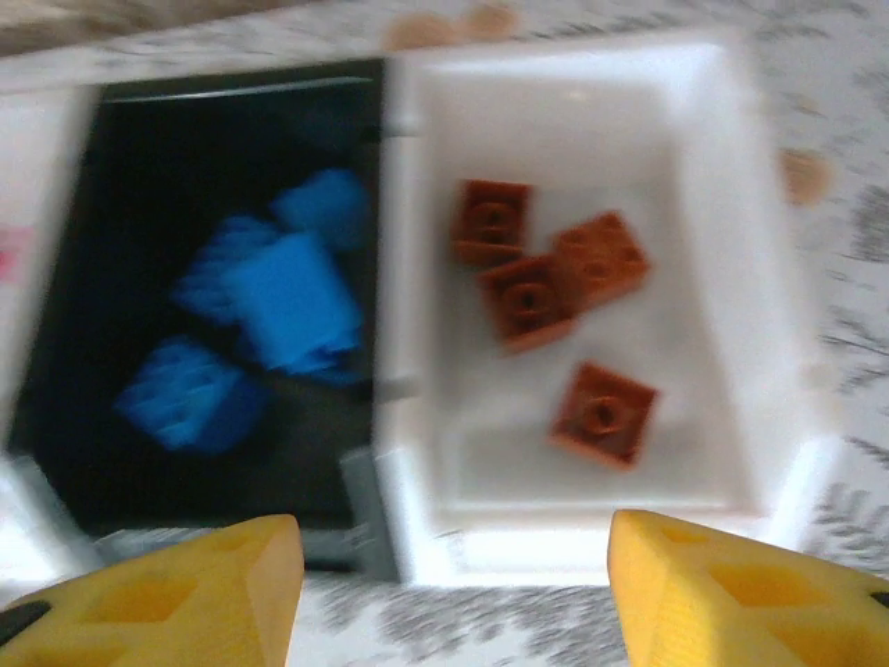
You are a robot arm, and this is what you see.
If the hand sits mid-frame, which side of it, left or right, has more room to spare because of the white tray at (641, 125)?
left
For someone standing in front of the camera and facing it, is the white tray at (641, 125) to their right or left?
left
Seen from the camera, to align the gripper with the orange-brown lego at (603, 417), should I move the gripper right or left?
right
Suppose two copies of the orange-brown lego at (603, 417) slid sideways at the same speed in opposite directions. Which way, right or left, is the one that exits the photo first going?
right
